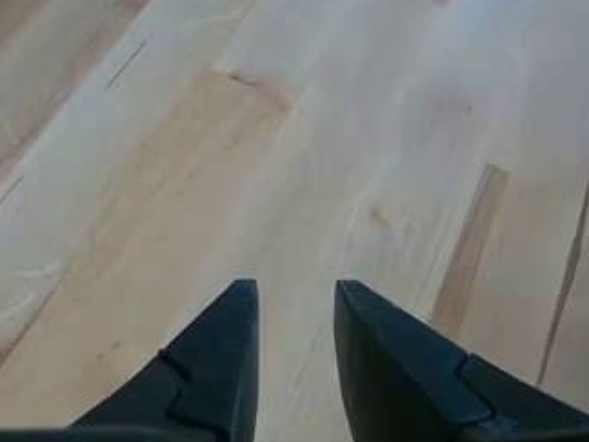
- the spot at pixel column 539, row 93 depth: 0.286 metres
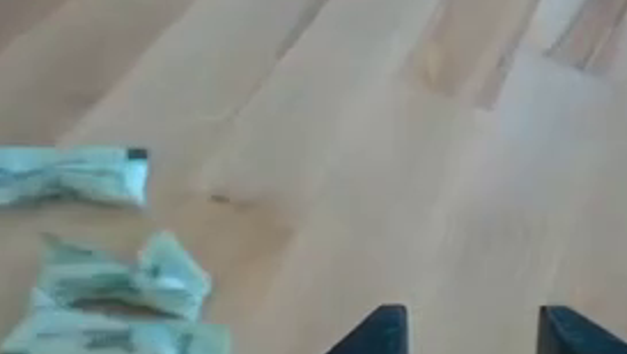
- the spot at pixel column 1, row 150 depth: 0.255 metres
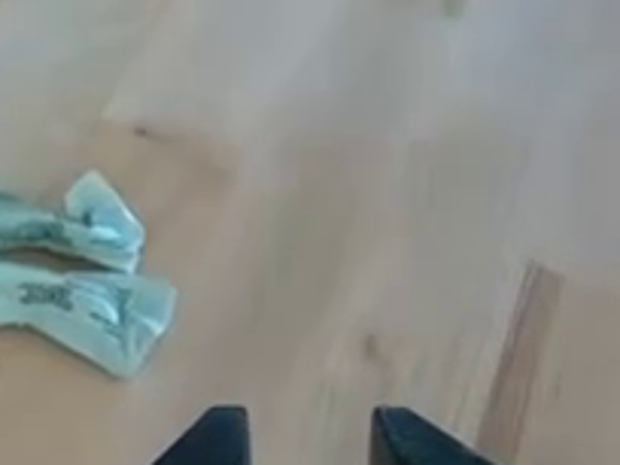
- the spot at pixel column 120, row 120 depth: 0.287 metres
